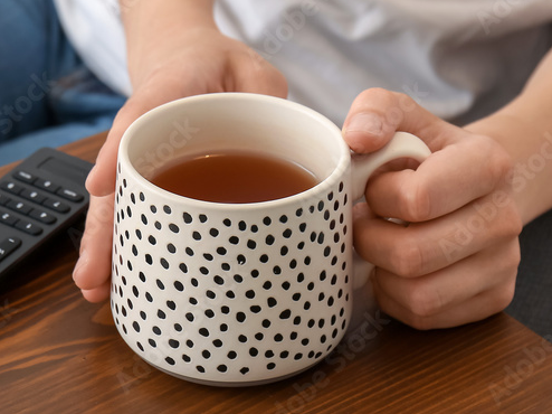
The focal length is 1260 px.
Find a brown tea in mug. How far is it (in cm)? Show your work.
Pixel: (234, 177)
Endpoints: (151, 177), (316, 178)
Size in pixels = √((316 − 151)² + (178 − 177)²) = 165 px
Physical size ≈ 6.5 cm
Distance from the camera = focal length × physical size / size in pixels = 1260 × 6.5 / 165 = 49.6 cm
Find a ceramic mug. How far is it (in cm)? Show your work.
Pixel: (238, 250)
Endpoints: (187, 377), (292, 102)
Size in pixels = √((292 − 187)² + (377 − 102)²) = 294 px
Physical size ≈ 10.9 cm
Distance from the camera = focal length × physical size / size in pixels = 1260 × 10.9 / 294 = 46.7 cm
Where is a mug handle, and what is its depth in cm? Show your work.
Pixel: (365, 172)
Endpoints: (352, 285), (398, 132)
Size in pixels = √((398 − 352)² + (285 − 132)²) = 160 px
Physical size ≈ 6.2 cm
Distance from the camera = focal length × physical size / size in pixels = 1260 × 6.2 / 160 = 48.8 cm
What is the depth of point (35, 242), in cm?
54.8
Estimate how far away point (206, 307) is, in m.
0.456
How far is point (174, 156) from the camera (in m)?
0.499
